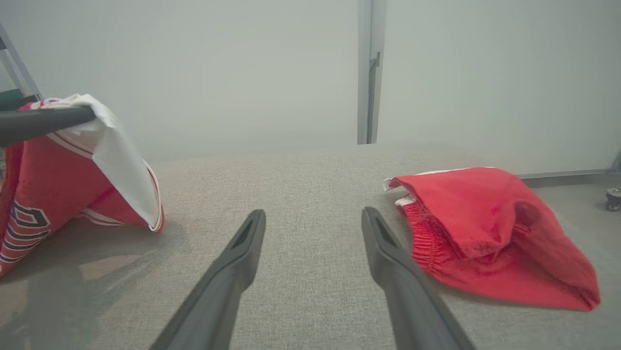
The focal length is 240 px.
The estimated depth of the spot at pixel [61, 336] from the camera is 0.186 m.
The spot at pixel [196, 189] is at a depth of 0.354 m.
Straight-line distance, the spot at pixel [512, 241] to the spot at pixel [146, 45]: 0.877 m.
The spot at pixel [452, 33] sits 0.633 m from the camera.
